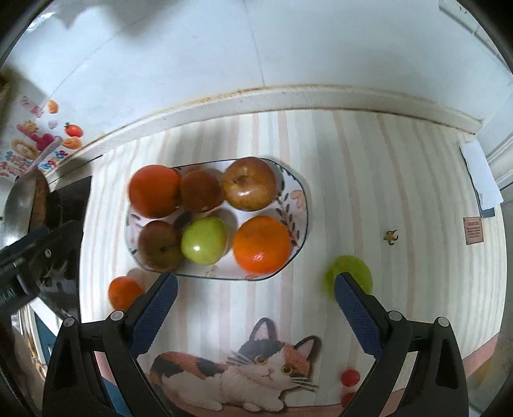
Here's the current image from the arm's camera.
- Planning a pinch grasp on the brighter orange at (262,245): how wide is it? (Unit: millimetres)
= 61
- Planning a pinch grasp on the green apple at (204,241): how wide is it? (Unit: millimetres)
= 53
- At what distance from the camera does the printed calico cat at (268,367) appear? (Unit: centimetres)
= 21.1
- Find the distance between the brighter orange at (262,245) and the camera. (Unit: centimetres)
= 19.6
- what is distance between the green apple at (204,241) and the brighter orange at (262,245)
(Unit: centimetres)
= 6.8
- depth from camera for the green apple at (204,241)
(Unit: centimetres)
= 21.6
